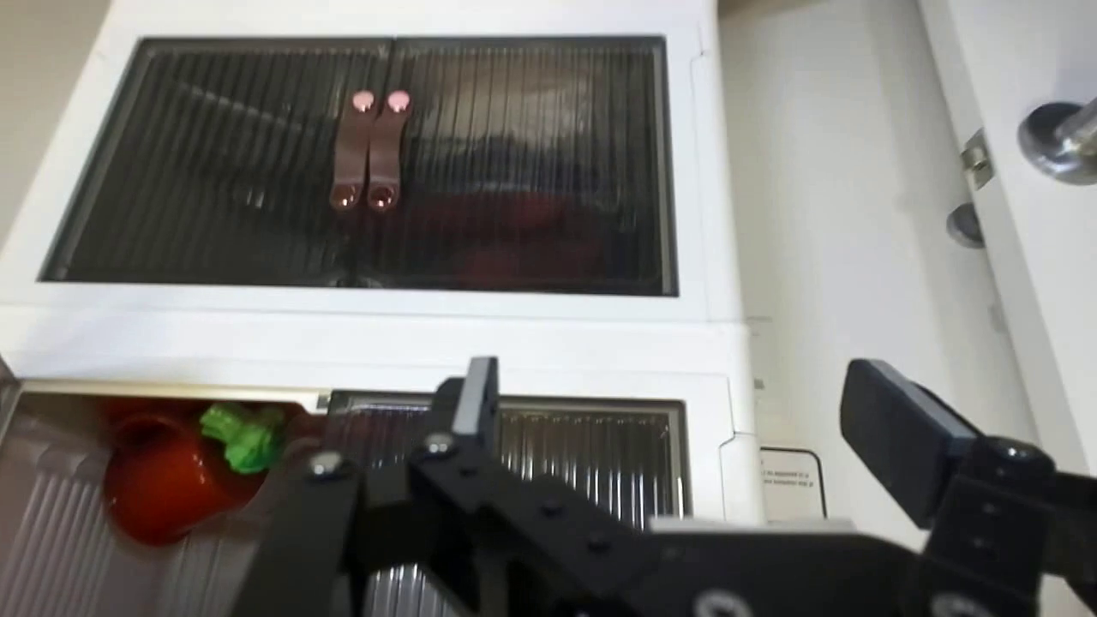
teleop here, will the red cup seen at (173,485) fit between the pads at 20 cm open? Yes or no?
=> Yes
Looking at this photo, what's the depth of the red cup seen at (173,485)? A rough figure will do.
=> Maybe 48 cm.
